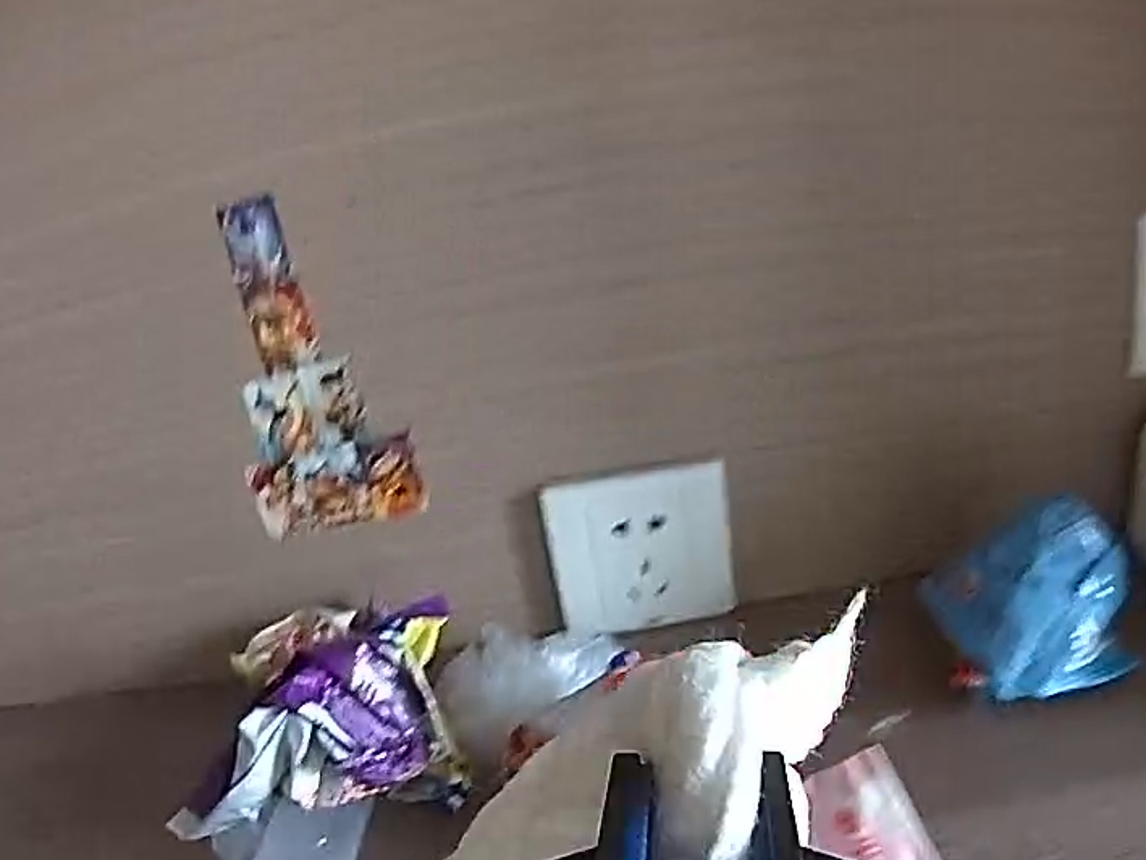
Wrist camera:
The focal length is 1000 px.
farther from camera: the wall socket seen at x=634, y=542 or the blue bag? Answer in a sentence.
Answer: Of the wall socket seen at x=634, y=542 and the blue bag, the one farther from the camera is the wall socket.
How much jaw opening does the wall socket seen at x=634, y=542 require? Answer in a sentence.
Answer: Measured across, the wall socket seen at x=634, y=542 comes to 8.7 cm.
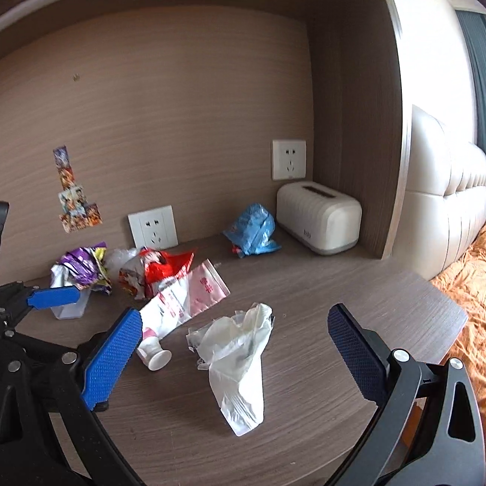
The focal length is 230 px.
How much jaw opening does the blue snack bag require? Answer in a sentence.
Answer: Measured across, the blue snack bag comes to 7.8 cm.
